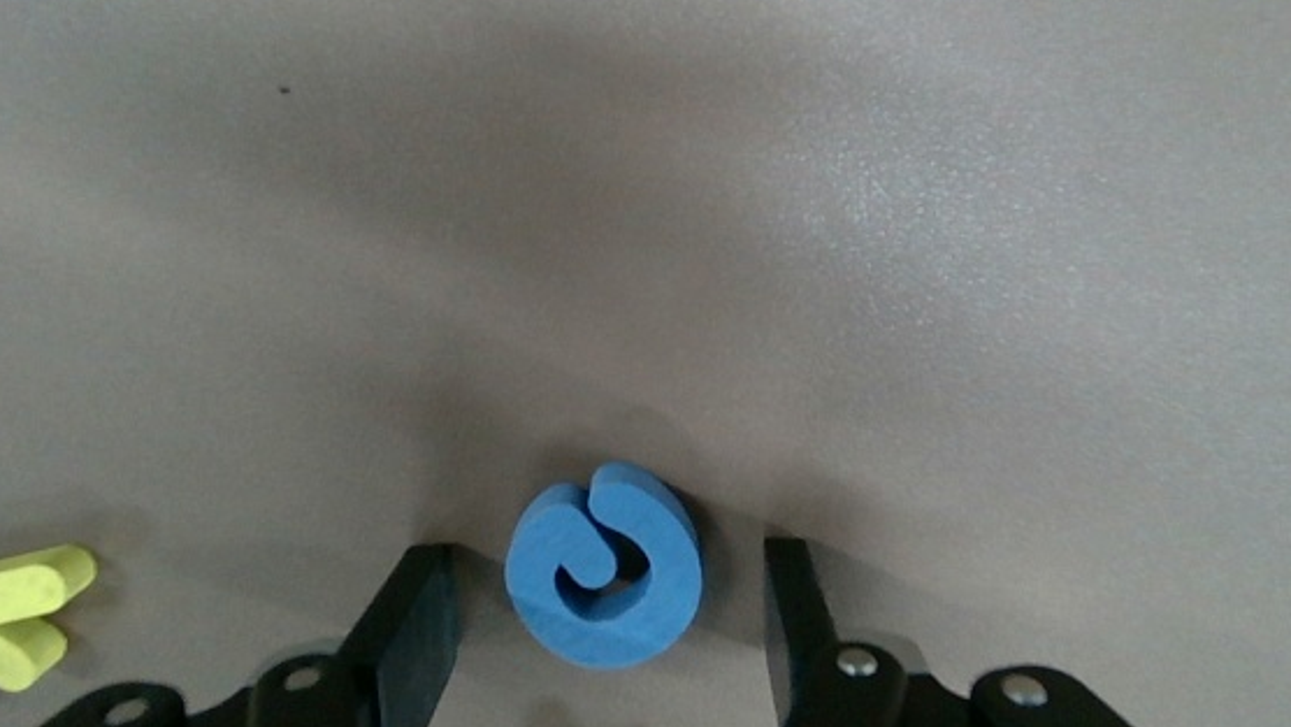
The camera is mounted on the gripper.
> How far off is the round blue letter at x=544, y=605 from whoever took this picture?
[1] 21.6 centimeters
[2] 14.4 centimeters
2
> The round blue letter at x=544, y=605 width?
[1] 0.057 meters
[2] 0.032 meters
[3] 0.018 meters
2
